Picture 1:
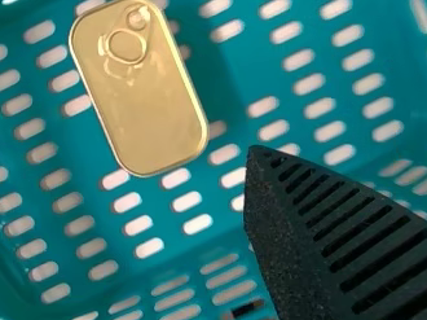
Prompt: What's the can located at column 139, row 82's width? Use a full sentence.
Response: A grasp on the can located at column 139, row 82 requires a jaw opening of about 5.7 cm.

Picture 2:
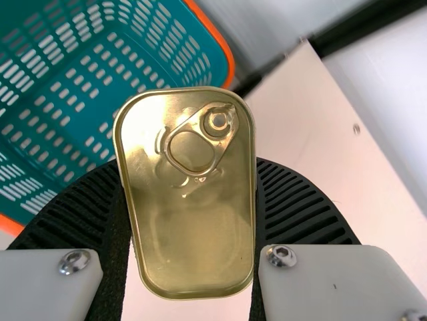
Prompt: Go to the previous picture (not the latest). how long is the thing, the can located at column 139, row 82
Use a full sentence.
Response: End to end, the can located at column 139, row 82 spans about 10.1 cm.

